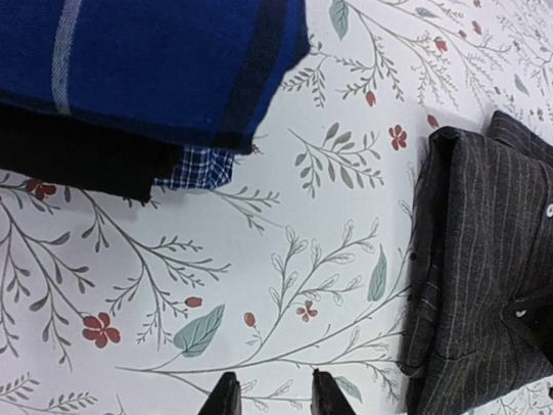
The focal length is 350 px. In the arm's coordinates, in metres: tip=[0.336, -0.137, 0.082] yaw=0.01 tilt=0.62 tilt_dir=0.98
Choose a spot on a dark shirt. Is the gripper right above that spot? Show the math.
Dark shirt: pixel (55, 152)
Going straight down, the gripper lands at: (217, 319)
Offset right in the picture ≈ -0.063 m
Offset up in the picture ≈ 0.068 m
Picture right, in the arm's axes = (cos(yaw), sin(yaw)) = (cos(0.01), sin(0.01)) = (1.000, 0.010)
Picture up, in the arm's axes = (-sin(yaw), cos(yaw)) = (-0.010, 1.000)
Move = offset right * picture right + offset up * picture up = -0.063 * (1.000, 0.010) + 0.068 * (-0.010, 1.000) = (-0.064, 0.067) m
Goal = tip + move = (0.336, -0.137) + (-0.064, 0.067) = (0.272, -0.070) m
Distance to move = sqrt((-0.064)^2 + 0.067^2) = 0.093 m
Lined up (within 0.02 m)? 0.093 >= 0.02, so no
